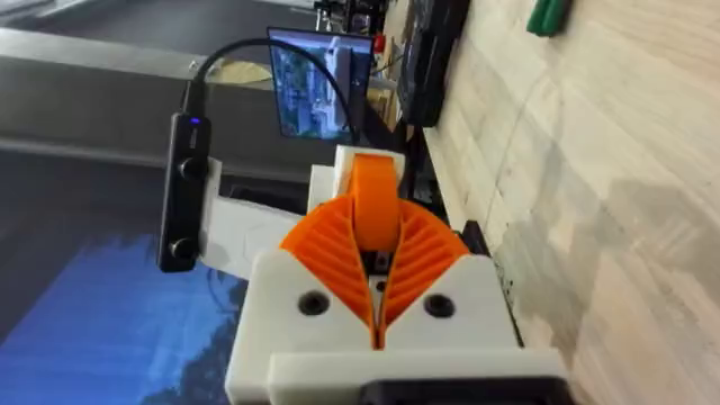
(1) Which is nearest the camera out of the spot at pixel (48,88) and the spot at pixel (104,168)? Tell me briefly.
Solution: That would be the spot at pixel (48,88).
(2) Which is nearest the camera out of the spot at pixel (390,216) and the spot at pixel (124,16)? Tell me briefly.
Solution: That would be the spot at pixel (390,216).
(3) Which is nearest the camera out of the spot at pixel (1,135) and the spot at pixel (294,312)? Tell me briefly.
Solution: That would be the spot at pixel (294,312).
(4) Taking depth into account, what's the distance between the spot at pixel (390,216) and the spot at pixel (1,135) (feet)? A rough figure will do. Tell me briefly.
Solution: 11 ft
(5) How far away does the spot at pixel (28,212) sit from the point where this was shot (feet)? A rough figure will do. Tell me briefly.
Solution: The spot at pixel (28,212) sits about 8 ft away.
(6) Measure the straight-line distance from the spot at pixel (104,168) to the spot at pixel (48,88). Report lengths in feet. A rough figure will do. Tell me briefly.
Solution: Straight line: 2 ft.
